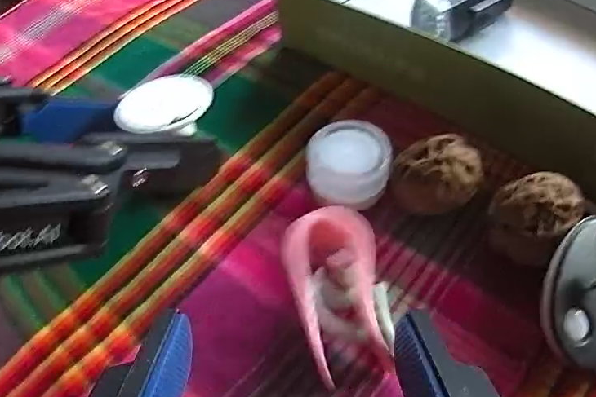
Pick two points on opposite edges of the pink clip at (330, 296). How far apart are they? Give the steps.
Real size ≈ 2.2 cm
Endpoints: (296, 307), (374, 284)
Size in pixels = sqrt((374 - 296)^2 + (307 - 284)^2) = 81 px
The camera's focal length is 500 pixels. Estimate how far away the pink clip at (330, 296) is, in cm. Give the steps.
Depth = focal length * real size / size in pixels = 500 * 2.2 / 81 = 13.6 cm
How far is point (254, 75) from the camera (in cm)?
22.5
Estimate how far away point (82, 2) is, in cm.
30.5
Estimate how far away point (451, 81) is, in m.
0.175
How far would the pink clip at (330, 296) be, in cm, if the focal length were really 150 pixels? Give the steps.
Depth = focal length * real size / size in pixels = 150 * 2.2 / 81 = 4.1 cm
